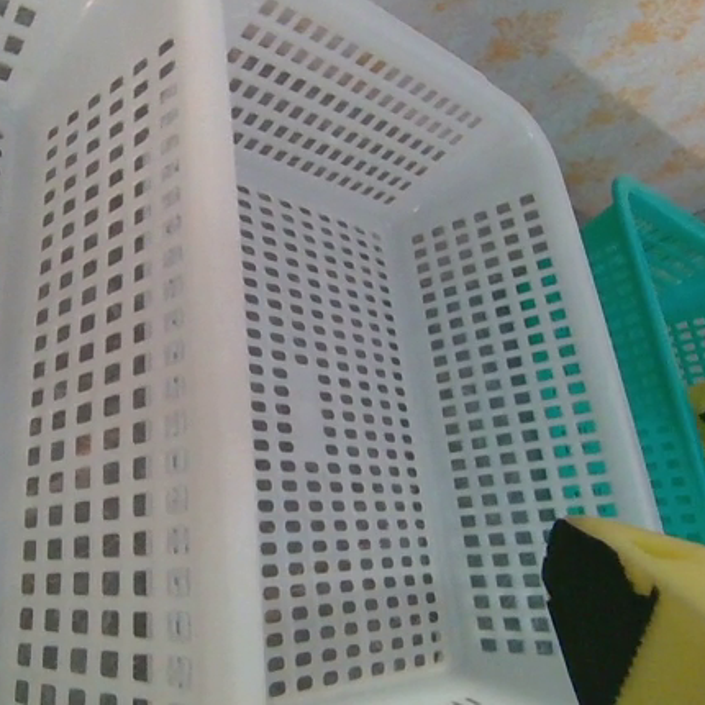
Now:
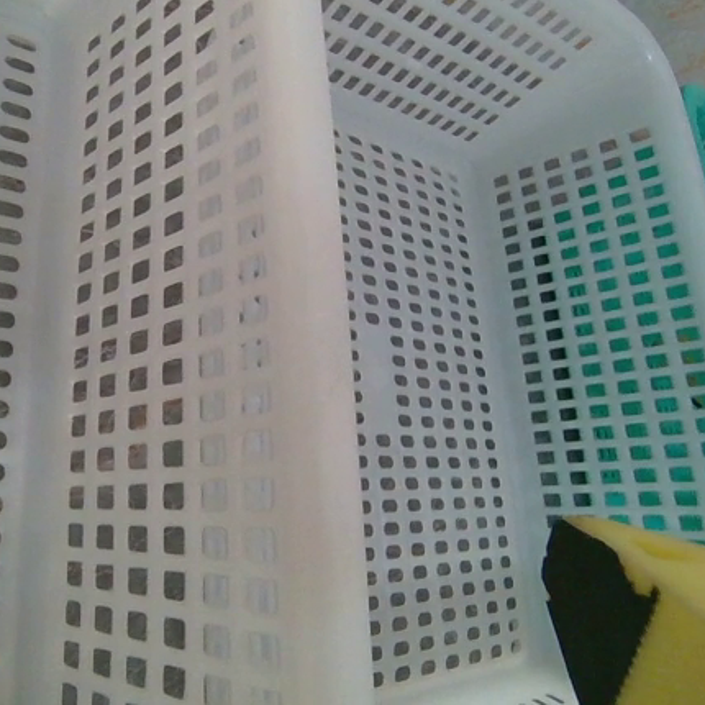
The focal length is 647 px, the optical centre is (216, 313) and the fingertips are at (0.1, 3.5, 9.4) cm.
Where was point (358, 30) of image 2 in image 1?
[281, 112]
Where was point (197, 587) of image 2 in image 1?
[129, 583]
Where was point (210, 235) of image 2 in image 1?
[143, 293]
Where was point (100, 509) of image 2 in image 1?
[51, 525]
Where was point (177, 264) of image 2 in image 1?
[117, 317]
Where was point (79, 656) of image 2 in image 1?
[31, 655]
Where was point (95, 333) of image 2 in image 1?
[50, 376]
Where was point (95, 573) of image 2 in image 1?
[46, 581]
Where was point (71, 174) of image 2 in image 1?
[31, 242]
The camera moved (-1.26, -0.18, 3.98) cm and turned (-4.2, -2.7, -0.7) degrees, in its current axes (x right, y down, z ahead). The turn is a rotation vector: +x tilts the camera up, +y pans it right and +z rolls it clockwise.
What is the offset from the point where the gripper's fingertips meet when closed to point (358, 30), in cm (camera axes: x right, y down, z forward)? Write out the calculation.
In image 1: (281, 112)
Lens distortion: small
Without the rotation = (281, 112) rotated by (4.2, 2.7, 0.7) degrees = (317, 58)
Shift in x = 317 - 358 = -41 px
Pixels from centre = 317 - 216 = 101 px
Depth = (focal length * move right - pixels from centre * move ahead) / shift = (647 * (-1.26) - 101 * 3.98) / (-41) = (-815.22 - 401.98) / (-41) = -1217.2 / (-41) = 29.7 cm
Right of the camera = (x - centre x) * depth / focal length = (358 - 216) * 29.7 / 647 = 6.5 cm
Down from the camera = (y - centre y) * depth / focal length = (30 - 313) * 29.7 / 647 = -13.0 cm
From the fingertips = (right, down, depth) - fingertips = (6.5, -13.0, 29.7) - (0.1, 3.5, 9.4) = (6.4, -16.5, 20.3) cm
Between the fingers? no
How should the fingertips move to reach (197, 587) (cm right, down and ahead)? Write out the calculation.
In image 1: (129, 583)
Lens distortion: small
Without the rotation = (129, 583) rotated by (4.2, 2.7, 0.7) degrees = (159, 527)
Shift in y = 527 - 587 = -60 px
Pixels from centre = 527 - 313 = 214 px
Depth = (focal length * move down - pixels from centre * move ahead) / shift = (647 * (-0.18) - 214 * 3.98) / (-60) = (-116.46 - 851.72) / (-60) = -968.18 / (-60) = 16.1 cm
Right of the camera = (x - centre x) * depth / focal length = (197 - 216) * 16.1 / 647 = -0.5 cm
Down from the camera = (y - centre y) * depth / focal length = (587 - 313) * 16.1 / 647 = 6.8 cm
From the fingertips = (right, down, depth) - fingertips = (-0.5, 6.8, 16.1) - (0.1, 3.5, 9.4) = (-0.6, 3.3, 6.7) cm
Between the fingers? no
